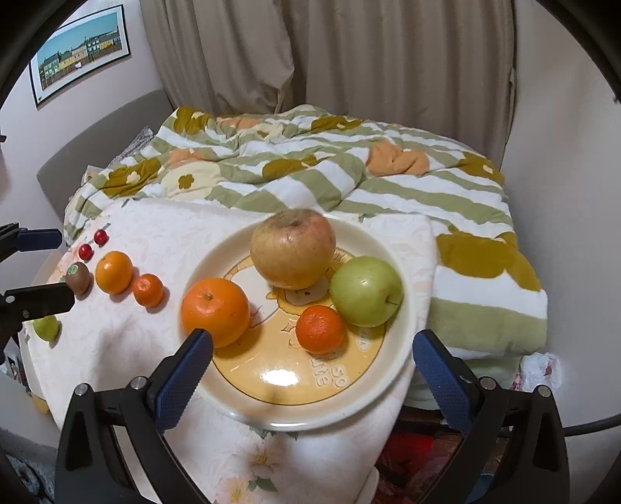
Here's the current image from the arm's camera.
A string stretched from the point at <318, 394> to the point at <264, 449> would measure 6.2cm.
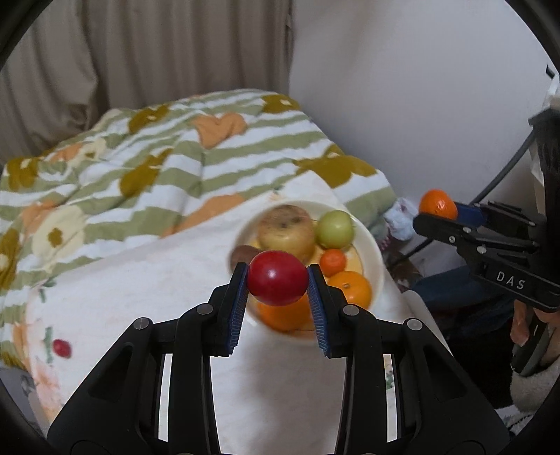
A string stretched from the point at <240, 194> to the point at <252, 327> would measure 37.0cm.
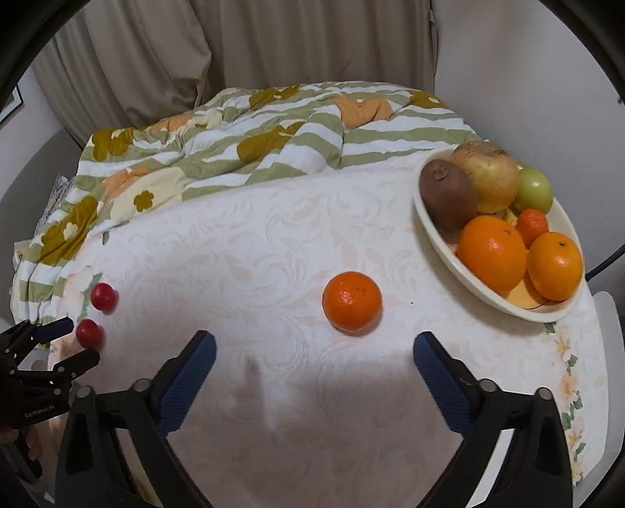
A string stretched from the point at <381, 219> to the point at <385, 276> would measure 5.7cm.
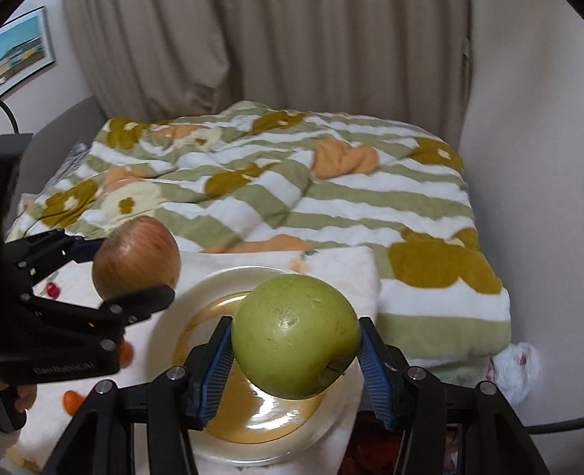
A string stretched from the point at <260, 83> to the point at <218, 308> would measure 124.3cm.
